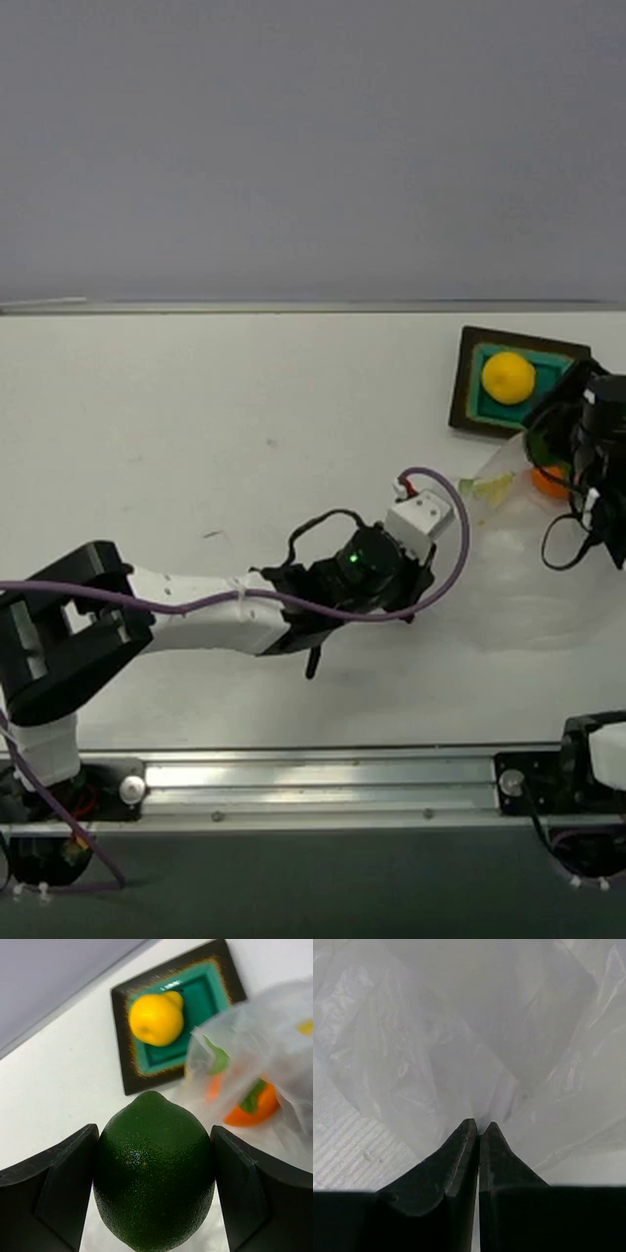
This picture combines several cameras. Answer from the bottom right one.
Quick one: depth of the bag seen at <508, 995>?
around 24 centimetres
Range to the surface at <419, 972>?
around 23 centimetres
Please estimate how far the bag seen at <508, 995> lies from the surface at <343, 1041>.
around 10 centimetres
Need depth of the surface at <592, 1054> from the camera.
around 24 centimetres
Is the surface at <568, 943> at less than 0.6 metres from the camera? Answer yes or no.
yes
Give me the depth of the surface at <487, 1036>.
around 23 centimetres
